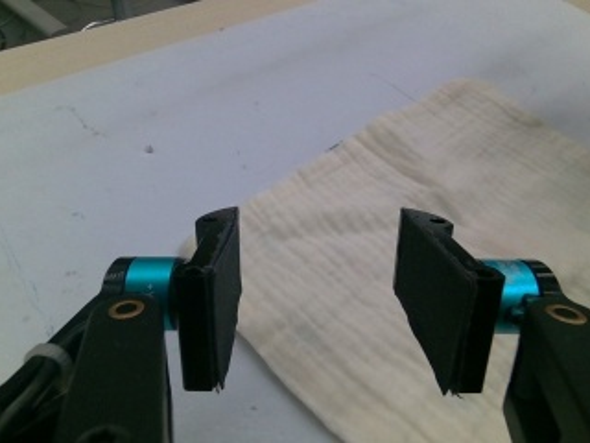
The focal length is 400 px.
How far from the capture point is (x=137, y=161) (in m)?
0.233

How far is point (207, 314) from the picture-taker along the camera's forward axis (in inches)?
2.94

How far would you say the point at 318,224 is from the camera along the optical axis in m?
0.228

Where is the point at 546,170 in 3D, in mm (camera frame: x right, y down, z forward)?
(181, -37, 294)

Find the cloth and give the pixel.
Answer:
[461, 222]

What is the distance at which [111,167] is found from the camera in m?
0.227

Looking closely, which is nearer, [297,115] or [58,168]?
[58,168]

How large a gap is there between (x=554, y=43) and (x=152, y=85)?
0.411 metres

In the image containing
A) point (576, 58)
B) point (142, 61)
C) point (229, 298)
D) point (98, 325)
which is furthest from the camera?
point (576, 58)

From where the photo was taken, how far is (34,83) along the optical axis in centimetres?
26.4

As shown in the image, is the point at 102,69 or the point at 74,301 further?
the point at 102,69

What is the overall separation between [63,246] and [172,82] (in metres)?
0.146

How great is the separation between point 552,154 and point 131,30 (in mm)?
347

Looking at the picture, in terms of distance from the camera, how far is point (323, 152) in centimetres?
26.5

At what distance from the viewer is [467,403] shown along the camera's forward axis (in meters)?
0.181

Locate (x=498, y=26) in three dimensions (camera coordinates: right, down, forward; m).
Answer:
(0.217, -0.208, 0.432)

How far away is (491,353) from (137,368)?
19.0 cm

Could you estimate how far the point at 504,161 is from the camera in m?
0.292
